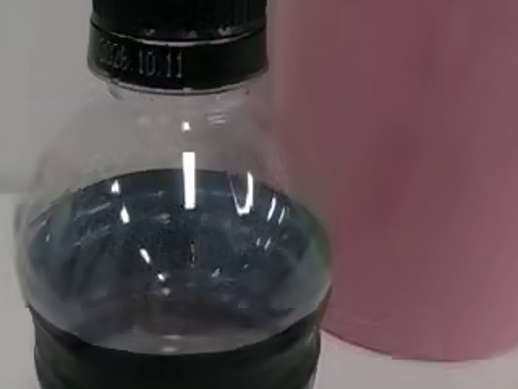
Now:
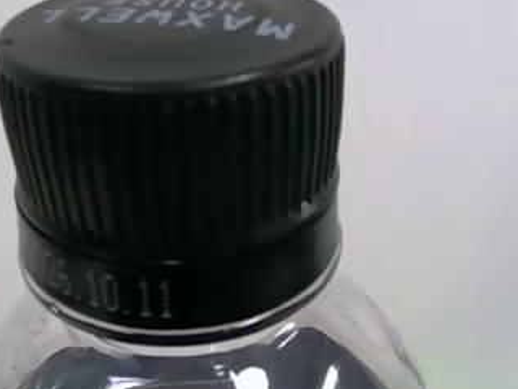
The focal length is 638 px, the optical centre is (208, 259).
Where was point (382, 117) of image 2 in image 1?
out of view
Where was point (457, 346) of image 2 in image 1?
out of view
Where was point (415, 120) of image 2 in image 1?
out of view
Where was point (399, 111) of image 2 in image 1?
out of view
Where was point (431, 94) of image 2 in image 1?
out of view
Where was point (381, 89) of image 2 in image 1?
out of view
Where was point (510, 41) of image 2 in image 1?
out of view
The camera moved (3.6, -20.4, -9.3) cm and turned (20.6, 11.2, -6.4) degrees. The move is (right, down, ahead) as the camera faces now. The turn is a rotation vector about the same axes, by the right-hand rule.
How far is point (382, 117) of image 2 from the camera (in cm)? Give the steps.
Match in image 1: out of view, so can't triangulate
Estimated depth ≈ 42.3 cm
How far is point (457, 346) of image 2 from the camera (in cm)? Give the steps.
Match in image 1: out of view, so can't triangulate
Estimated depth ≈ 48.8 cm
